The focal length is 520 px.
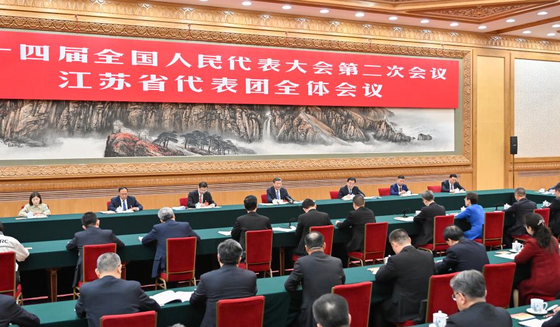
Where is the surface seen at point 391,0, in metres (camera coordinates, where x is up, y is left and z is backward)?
(3.47, -2.37, -11.13)

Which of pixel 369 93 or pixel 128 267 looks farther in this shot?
pixel 369 93

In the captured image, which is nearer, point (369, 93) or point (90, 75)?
point (90, 75)

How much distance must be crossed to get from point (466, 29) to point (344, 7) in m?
4.17

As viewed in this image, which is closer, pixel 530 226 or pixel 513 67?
pixel 530 226

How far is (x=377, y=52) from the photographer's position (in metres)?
12.4

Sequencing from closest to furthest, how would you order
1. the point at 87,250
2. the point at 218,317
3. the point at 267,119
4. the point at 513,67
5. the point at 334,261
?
the point at 218,317, the point at 334,261, the point at 87,250, the point at 267,119, the point at 513,67

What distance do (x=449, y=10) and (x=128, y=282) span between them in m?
10.2

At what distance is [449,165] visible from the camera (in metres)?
13.3

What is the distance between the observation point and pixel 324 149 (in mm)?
11915

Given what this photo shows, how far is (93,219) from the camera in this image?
575 centimetres

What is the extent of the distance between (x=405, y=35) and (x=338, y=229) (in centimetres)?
739

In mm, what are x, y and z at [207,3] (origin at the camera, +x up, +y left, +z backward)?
(3167, 1424, -10343)

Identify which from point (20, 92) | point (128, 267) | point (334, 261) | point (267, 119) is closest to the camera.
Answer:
point (334, 261)

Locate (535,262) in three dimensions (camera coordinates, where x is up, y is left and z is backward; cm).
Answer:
(-88, -227, -466)

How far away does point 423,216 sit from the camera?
730cm

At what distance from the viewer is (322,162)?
11853 mm

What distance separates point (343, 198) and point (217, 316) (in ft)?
21.8

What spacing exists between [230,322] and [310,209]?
332 cm

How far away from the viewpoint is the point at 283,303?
4.13 metres

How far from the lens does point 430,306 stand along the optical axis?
3912 mm

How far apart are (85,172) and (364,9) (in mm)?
6519

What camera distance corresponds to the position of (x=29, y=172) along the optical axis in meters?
9.31
